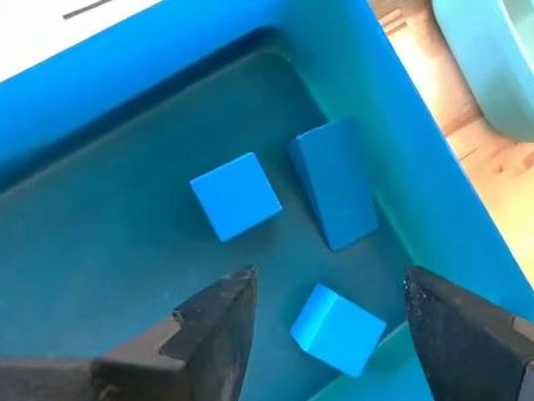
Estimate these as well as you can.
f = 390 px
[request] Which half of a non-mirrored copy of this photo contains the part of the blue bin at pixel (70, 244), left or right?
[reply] Left
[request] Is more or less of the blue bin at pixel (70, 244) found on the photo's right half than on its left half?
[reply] Less
